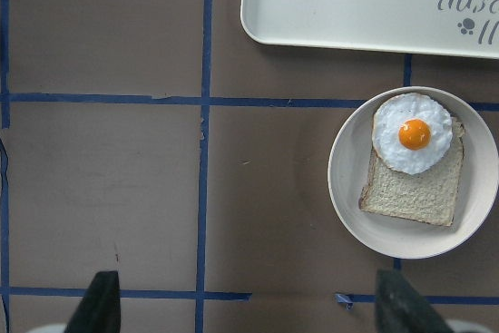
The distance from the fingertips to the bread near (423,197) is 408 mm.
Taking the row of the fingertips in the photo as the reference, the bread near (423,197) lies above it.
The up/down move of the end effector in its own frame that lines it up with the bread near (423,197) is 56 mm down.
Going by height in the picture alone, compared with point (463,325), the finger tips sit higher.
